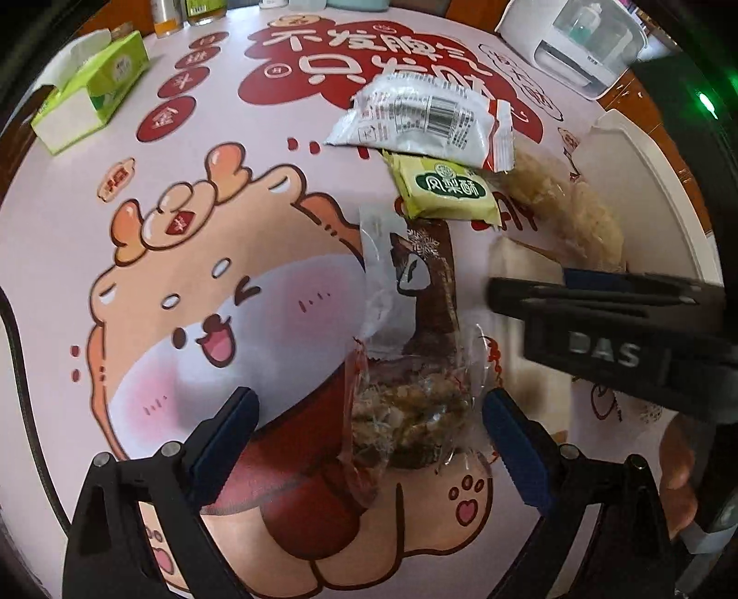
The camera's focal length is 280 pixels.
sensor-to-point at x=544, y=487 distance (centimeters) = 5.6
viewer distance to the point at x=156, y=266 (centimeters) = 11.9
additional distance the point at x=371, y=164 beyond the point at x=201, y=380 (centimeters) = 4.7
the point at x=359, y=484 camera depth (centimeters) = 11.3
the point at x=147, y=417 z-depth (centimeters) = 10.0
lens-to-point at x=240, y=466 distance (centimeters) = 10.5
